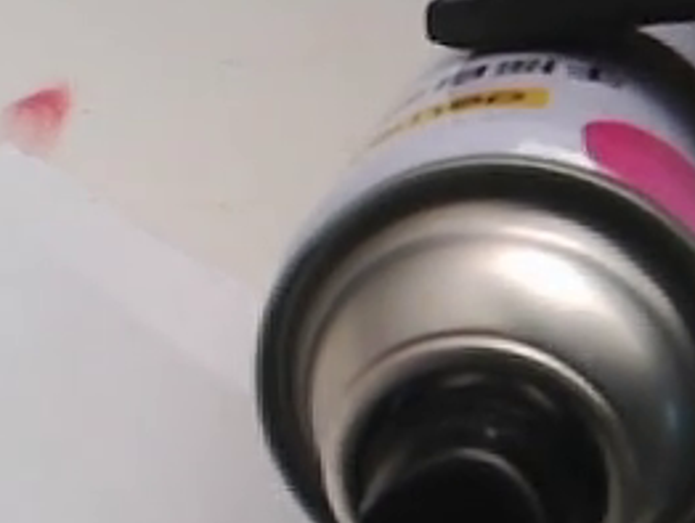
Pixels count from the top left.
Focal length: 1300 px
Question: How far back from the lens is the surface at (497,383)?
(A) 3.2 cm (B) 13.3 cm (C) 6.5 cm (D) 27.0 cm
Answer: (B) 13.3 cm

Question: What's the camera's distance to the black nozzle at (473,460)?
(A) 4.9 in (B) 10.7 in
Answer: (A) 4.9 in

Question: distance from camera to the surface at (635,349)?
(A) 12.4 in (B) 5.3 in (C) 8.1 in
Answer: (B) 5.3 in

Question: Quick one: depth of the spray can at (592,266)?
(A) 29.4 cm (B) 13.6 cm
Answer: (B) 13.6 cm

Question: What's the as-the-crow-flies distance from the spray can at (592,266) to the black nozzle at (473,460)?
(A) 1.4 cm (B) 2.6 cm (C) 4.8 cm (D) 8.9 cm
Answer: (B) 2.6 cm

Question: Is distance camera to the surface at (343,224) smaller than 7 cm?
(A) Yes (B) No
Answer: (B) No

